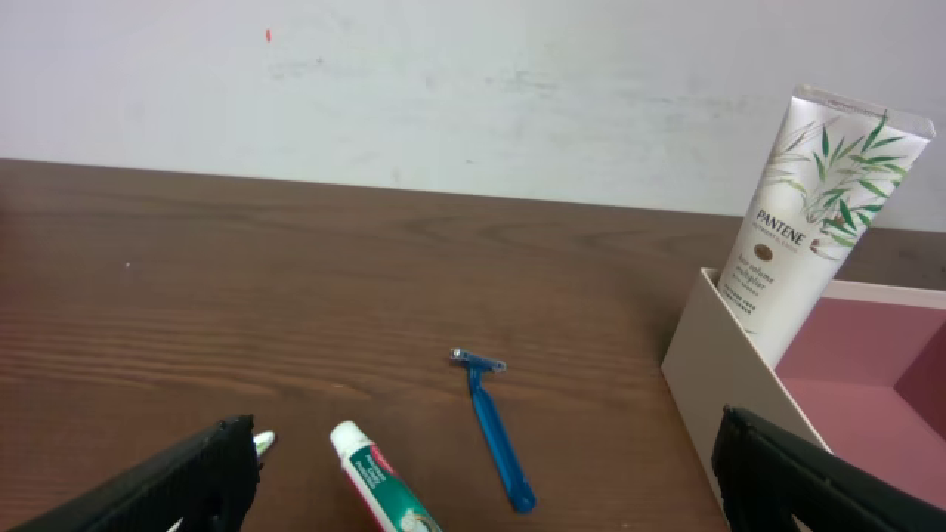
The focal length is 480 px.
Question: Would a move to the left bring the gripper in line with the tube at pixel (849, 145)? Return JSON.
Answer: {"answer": false}

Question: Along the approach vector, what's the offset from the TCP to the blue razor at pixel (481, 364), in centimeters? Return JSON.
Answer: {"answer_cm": 21.3}

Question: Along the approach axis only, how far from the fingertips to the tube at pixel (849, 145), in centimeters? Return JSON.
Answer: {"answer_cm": 16.4}

